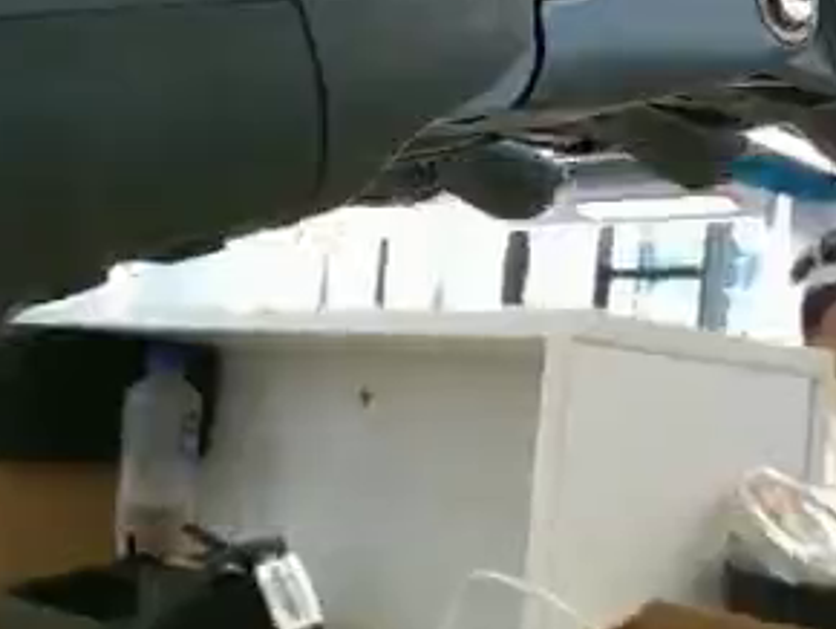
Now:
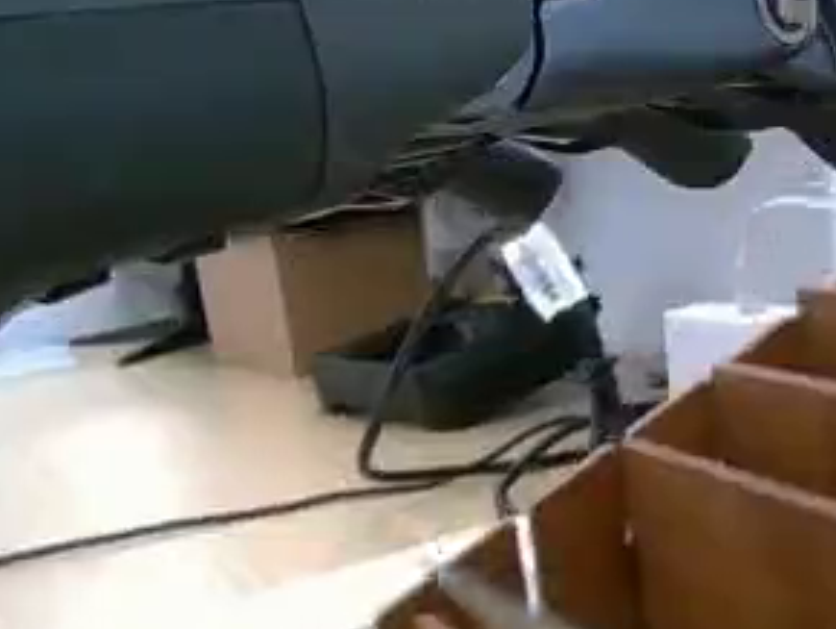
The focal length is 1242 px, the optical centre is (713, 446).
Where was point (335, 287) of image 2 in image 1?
[16, 523]
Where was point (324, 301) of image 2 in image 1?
[1, 536]
